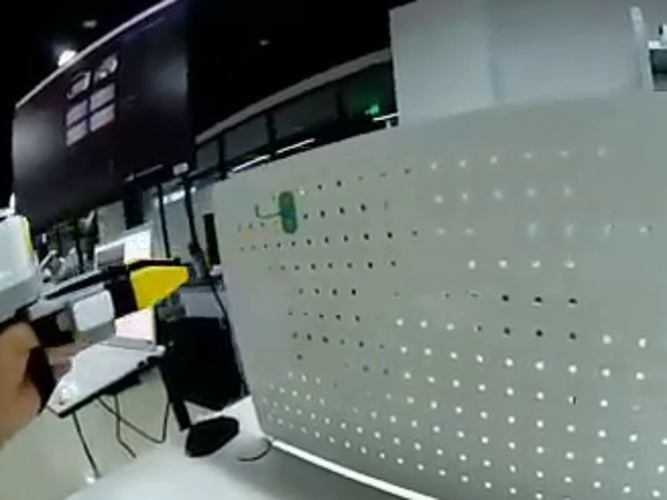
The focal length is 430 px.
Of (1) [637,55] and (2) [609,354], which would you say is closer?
(2) [609,354]

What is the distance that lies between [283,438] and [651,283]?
0.502m

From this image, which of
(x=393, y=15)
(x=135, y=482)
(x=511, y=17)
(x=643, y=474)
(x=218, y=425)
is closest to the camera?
(x=643, y=474)

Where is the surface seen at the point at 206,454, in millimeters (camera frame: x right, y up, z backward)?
(-208, -294, -583)

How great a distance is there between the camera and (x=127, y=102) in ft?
2.335

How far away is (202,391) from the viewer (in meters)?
2.646

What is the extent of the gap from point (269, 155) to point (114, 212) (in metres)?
1.837

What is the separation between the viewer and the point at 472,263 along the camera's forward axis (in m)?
0.314

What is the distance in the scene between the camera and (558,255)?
26.4cm

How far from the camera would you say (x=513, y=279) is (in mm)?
291

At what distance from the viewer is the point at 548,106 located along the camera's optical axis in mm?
254

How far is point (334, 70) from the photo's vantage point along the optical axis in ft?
13.464

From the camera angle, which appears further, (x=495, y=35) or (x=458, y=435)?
(x=495, y=35)

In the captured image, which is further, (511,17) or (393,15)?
(393,15)

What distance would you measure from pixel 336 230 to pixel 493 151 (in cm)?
17.1

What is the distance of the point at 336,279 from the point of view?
0.420 meters

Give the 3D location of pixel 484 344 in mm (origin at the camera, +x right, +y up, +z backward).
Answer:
(118, -73, -315)

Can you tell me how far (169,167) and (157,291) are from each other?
0.435m

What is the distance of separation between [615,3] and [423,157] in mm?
2877

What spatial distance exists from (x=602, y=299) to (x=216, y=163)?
5.647 metres

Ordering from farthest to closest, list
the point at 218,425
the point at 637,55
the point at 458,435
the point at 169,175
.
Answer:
the point at 637,55
the point at 169,175
the point at 218,425
the point at 458,435

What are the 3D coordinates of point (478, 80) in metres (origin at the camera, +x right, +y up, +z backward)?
(0.890, 1.165, -2.602)

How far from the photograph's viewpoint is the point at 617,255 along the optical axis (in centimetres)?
23.4
